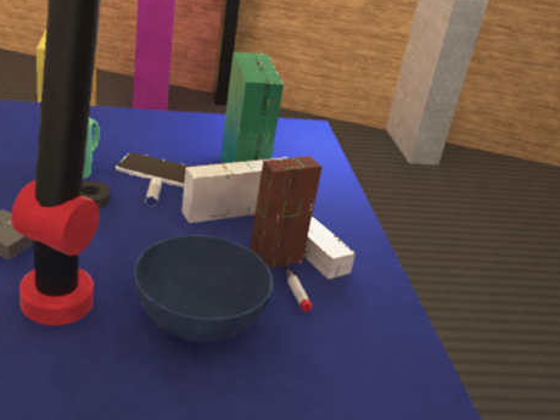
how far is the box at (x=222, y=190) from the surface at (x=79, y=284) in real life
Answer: 32.2 cm
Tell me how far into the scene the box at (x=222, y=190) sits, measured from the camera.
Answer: 114.3 cm
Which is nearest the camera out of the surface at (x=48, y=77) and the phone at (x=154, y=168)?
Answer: the surface at (x=48, y=77)
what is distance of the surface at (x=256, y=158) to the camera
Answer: 121.3 cm
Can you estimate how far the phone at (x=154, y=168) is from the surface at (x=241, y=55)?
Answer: 26.7 cm
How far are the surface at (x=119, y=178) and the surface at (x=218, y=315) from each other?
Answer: 41.6 cm
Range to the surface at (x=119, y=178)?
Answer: 124.2 cm
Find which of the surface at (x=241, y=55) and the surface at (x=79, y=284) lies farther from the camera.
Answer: the surface at (x=241, y=55)
